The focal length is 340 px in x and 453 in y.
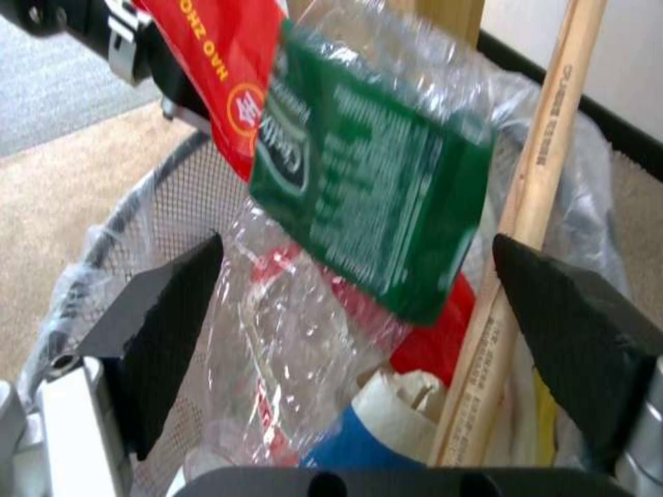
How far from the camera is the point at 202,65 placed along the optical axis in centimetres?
14.8

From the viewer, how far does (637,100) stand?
763 mm

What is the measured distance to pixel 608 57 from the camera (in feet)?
2.589

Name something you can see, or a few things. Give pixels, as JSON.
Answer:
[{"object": "bottle", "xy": [367, 187]}, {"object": "stick", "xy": [538, 173]}]

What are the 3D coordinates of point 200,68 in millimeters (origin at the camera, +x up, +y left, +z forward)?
(60, 59, 148)

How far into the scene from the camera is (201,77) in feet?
0.489

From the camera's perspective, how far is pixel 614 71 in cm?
78.6

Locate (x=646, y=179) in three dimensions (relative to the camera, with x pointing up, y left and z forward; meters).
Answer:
(0.124, -0.742, 0.788)

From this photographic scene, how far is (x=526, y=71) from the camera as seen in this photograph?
98.9 centimetres

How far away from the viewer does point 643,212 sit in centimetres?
74.2

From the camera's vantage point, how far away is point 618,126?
80.9 centimetres
